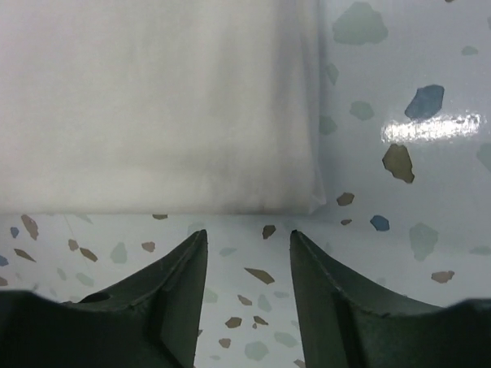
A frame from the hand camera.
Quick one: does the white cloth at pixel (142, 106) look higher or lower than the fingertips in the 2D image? higher
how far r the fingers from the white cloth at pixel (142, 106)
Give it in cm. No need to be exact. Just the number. 8
